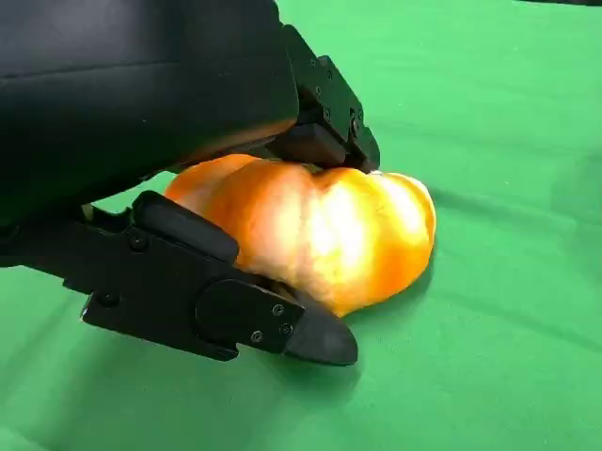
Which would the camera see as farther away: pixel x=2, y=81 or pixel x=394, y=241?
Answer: Pixel x=394, y=241
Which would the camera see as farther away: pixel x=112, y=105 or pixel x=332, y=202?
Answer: Pixel x=332, y=202
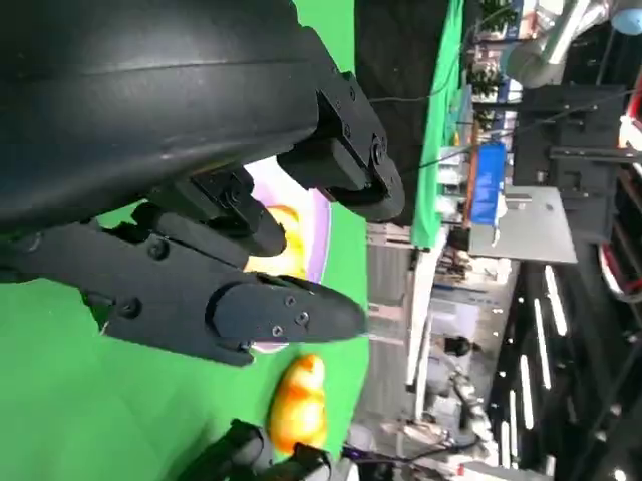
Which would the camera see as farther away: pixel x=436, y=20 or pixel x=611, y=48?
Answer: Pixel x=611, y=48
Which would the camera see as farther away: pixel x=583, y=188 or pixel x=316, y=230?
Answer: Pixel x=583, y=188
